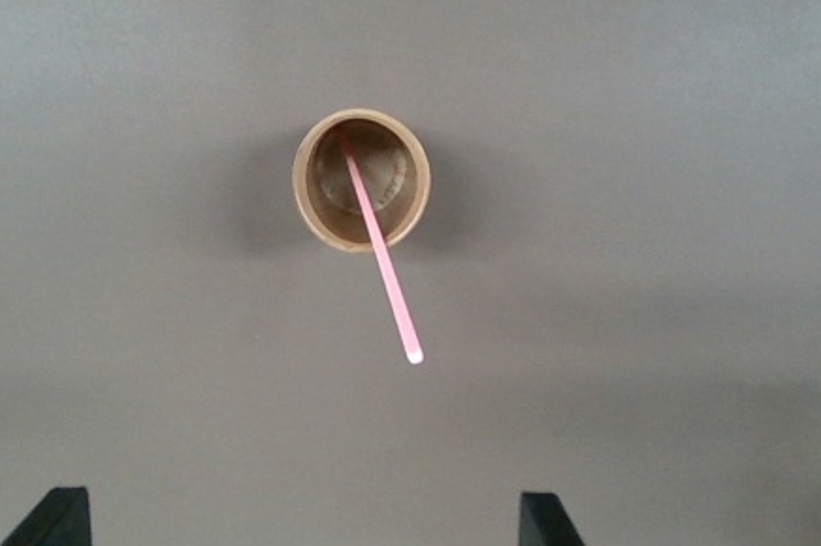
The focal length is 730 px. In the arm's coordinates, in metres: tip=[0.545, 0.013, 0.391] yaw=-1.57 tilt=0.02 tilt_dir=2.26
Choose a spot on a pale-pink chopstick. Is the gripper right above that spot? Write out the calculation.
Pale-pink chopstick: pixel (407, 334)
Where the gripper would land: (349, 254)
Error right in the image ≈ 0.032 m
Error up in the image ≈ -0.011 m
Image right, in the arm's axes = (cos(yaw), sin(yaw)) = (cos(-1.57), sin(-1.57)) = (0.001, -1.000)
Image up, in the arm's axes = (-sin(yaw), cos(yaw)) = (1.000, 0.001)
Move = error right · image right + error up · image up = 0.032 · (0.001, -1.000) + (-0.011) · (1.000, 0.001) = (-0.011, -0.032) m
Goal = tip + move = (0.545, 0.013) + (-0.011, -0.032) = (0.534, -0.019) m
Length of the move = √((-0.011)² + (-0.032)²) = 0.034 m
Lined up (within 0.02 m)? 0.034 ≥ 0.02, so no
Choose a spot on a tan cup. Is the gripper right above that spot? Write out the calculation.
Tan cup: pixel (390, 159)
Where the gripper would land: (349, 254)
Error right in the image ≈ 0.031 m
Error up in the image ≈ 0.072 m
Image right, in the arm's axes = (cos(yaw), sin(yaw)) = (cos(-1.57), sin(-1.57)) = (0.001, -1.000)
Image up, in the arm's axes = (-sin(yaw), cos(yaw)) = (1.000, 0.001)
Move = error right · image right + error up · image up = 0.031 · (0.001, -1.000) + 0.072 · (1.000, 0.001) = (0.072, -0.031) m
Goal = tip + move = (0.545, 0.013) + (0.072, -0.031) = (0.617, -0.018) m
Length of the move = √(0.072² + (-0.031)²) = 0.078 m
Lined up (within 0.02 m)? 0.078 ≥ 0.02, so no
